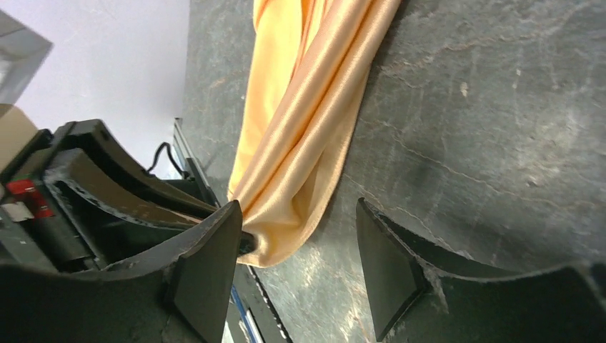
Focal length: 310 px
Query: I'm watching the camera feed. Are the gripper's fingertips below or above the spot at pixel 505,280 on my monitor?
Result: The gripper's fingertips appear above the spot at pixel 505,280 in the image.
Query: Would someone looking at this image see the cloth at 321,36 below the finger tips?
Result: No.
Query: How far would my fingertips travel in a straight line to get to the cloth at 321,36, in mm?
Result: Distance is 95 millimetres.
